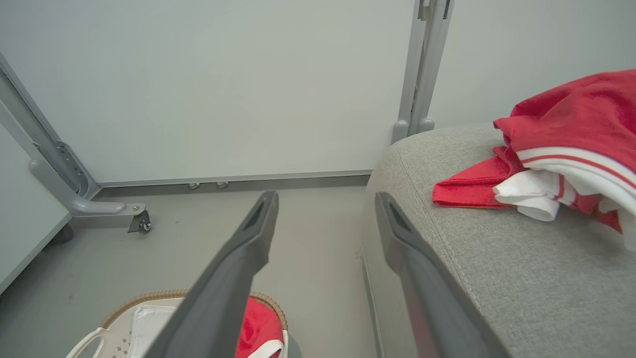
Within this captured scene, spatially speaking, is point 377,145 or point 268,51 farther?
point 377,145

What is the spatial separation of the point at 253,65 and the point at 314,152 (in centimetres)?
27.3

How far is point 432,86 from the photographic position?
588mm

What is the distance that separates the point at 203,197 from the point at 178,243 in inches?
7.25

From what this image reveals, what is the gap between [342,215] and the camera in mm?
703

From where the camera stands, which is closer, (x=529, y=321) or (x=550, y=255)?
(x=529, y=321)

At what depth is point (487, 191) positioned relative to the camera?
0.817 feet

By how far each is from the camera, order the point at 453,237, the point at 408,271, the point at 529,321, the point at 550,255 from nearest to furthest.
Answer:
the point at 408,271
the point at 529,321
the point at 550,255
the point at 453,237

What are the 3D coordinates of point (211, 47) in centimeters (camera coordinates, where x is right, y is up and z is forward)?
(-23.2, 28.7, 53.2)

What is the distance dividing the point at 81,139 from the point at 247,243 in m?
0.879

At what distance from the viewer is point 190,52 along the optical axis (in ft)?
1.761

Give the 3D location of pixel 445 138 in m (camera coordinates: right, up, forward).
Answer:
(0.184, 0.056, 0.348)

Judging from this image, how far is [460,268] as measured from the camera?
21.4cm

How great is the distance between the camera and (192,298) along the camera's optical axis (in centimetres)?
6.2

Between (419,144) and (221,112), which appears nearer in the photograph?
(419,144)

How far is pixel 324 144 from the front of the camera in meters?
0.685

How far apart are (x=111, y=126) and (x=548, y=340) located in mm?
898

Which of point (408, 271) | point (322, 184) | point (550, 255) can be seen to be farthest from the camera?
point (322, 184)

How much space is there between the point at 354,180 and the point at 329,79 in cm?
35.4

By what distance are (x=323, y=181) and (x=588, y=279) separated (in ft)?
2.238

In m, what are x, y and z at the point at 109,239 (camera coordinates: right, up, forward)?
(-0.599, -0.176, 0.685)

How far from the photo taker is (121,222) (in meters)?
0.732

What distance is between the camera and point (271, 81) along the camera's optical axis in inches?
22.78
